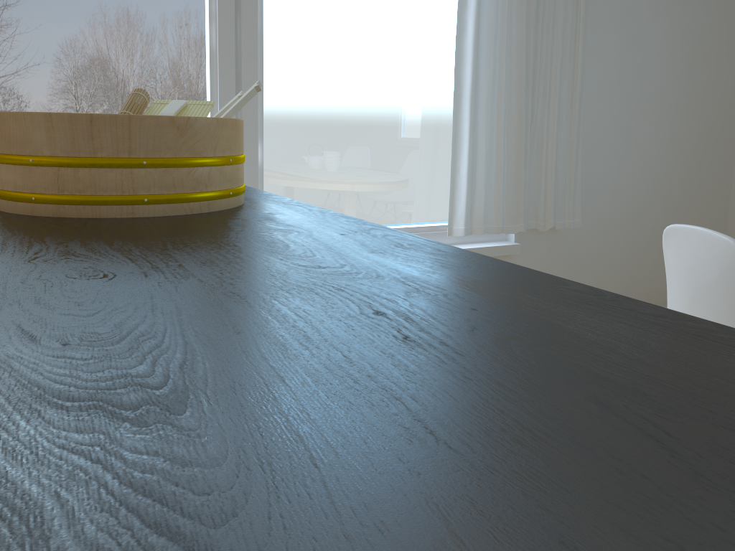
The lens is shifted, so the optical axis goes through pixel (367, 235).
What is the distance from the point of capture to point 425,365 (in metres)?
0.35

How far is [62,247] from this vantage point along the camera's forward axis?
2.10 ft

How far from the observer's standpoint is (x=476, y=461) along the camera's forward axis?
9.7 inches

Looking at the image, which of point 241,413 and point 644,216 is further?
point 644,216

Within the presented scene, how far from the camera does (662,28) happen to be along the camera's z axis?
338 cm

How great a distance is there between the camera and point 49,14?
2116 mm

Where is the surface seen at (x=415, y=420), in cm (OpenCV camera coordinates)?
(2, 8, 28)

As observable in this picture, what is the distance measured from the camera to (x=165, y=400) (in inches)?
11.5

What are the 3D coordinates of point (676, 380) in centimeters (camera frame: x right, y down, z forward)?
(16, 8, 33)

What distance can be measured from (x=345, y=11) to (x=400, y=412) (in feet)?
8.31

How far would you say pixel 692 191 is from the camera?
371 cm

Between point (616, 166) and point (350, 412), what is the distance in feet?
11.1

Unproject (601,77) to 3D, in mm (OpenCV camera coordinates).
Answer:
(1185, -800, 3222)

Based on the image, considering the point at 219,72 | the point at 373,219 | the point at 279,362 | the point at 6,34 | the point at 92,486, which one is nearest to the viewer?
the point at 92,486

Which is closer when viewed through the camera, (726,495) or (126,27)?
(726,495)

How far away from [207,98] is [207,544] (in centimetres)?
236

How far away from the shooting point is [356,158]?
8.99ft

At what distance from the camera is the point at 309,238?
2.40 ft

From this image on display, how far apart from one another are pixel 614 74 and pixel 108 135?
2999 mm

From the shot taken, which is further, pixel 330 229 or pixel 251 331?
pixel 330 229

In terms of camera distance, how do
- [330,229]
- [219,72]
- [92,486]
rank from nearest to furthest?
[92,486], [330,229], [219,72]

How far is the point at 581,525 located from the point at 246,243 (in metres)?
0.53

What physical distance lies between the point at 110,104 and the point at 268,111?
58cm
